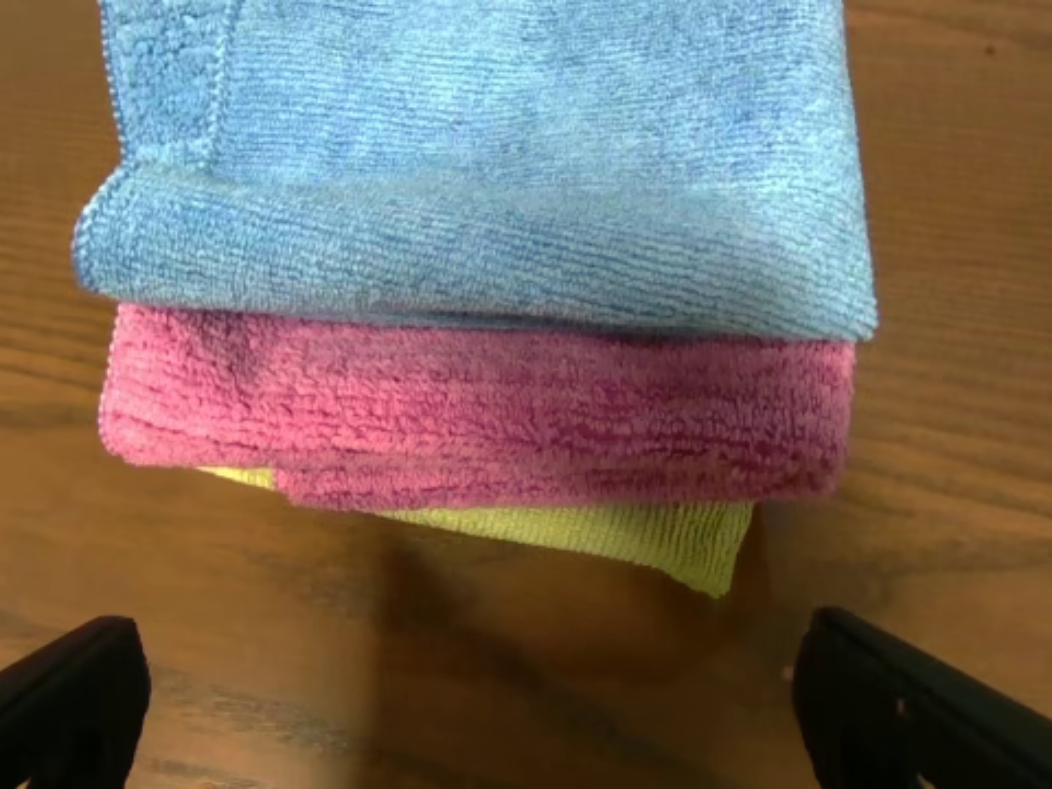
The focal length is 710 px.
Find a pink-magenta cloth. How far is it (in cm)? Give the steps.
Location: (395, 417)
Edge pixels: (101, 399), (846, 438)
Size in pixels = sqrt((846 - 101)**2 + (438 - 399)**2) = 746 px
Physical size ~ 15.2 cm
Depth = focal length * physical size / size in pixels = 710 * 15.2 / 746 = 14.5 cm
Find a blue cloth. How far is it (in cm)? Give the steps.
Location: (535, 163)
Edge pixels: (117, 169), (858, 169)
Size in pixels = 858 - 117 = 741 px
Physical size ~ 14.0 cm
Depth = focal length * physical size / size in pixels = 710 * 14.0 / 741 = 13.4 cm
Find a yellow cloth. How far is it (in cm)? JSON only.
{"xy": [678, 538], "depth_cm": 16.2}
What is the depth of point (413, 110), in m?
0.150
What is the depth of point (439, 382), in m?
0.144
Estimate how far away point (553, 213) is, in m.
0.129
